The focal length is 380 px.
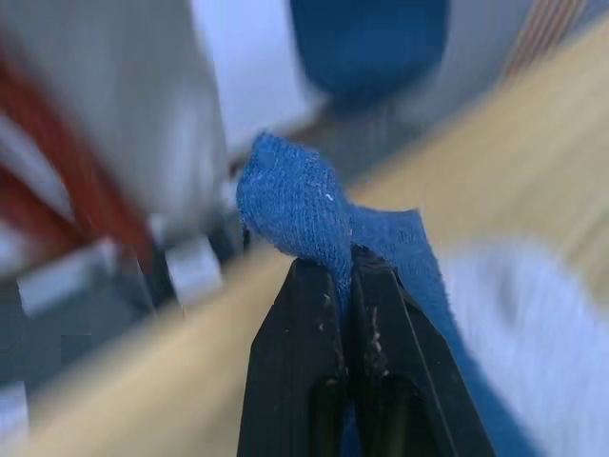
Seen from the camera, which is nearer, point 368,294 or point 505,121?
point 368,294

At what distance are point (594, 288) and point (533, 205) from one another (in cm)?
5.6

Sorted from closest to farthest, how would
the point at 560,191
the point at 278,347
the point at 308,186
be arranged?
the point at 278,347
the point at 308,186
the point at 560,191

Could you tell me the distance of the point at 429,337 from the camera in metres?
0.065

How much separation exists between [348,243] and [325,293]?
0.017 metres

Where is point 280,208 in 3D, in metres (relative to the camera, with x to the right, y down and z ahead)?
(-0.005, -0.004, 0.084)

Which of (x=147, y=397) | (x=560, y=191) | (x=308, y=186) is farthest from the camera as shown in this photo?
(x=560, y=191)

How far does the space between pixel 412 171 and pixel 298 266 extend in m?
0.177

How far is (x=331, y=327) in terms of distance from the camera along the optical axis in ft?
0.209

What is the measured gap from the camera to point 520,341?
167mm

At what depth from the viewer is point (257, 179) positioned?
3.64 inches

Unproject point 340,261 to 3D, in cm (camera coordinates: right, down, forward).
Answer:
(0.8, 0.7, 7.8)

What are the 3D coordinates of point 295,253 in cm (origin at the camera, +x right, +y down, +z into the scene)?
(-0.2, 0.6, 8.2)

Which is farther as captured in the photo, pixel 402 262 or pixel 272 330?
pixel 402 262

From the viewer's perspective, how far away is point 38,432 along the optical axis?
14.5 centimetres

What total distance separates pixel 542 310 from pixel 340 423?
0.522 feet

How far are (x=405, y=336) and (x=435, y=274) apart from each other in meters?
0.062

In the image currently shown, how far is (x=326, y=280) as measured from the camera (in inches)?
2.90

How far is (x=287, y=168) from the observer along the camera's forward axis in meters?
0.093

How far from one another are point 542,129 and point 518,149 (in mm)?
31

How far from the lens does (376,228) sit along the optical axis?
0.123 meters

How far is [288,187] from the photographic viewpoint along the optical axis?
0.088m

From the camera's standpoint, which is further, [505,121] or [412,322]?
[505,121]
